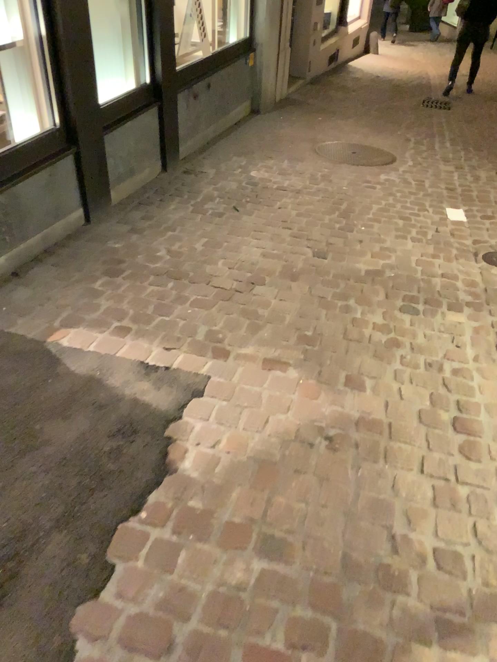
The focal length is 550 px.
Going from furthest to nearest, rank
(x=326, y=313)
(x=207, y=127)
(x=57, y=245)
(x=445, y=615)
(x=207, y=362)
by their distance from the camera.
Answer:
(x=207, y=127), (x=57, y=245), (x=326, y=313), (x=207, y=362), (x=445, y=615)

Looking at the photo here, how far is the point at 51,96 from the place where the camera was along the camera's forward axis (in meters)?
2.68

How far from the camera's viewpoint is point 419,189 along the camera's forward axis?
4.03 m

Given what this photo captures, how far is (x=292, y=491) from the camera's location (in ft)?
5.11

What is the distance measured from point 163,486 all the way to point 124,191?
2.36m

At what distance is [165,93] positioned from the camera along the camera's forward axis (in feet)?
11.9

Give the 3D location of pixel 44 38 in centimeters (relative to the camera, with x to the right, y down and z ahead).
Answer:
(-95, -134, 257)

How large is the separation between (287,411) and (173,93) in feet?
9.11

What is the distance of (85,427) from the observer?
172 cm

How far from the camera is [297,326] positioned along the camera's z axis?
2309 mm

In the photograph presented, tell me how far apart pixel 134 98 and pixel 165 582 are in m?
2.93

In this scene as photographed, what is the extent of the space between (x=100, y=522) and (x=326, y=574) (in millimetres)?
589

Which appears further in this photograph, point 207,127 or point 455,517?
point 207,127

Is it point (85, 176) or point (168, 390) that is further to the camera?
point (85, 176)

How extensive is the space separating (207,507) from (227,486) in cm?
10

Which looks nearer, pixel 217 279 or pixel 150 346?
pixel 150 346

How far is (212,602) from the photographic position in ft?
4.15

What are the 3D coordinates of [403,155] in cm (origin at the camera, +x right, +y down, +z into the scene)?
(136, -147, 477)

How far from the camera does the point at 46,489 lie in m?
1.51

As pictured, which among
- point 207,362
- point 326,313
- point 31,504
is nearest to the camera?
point 31,504

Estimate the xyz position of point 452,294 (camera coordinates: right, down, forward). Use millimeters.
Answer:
(1004, -142, 2672)

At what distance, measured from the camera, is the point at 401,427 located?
1.83 m

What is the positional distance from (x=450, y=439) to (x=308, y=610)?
31.4 inches
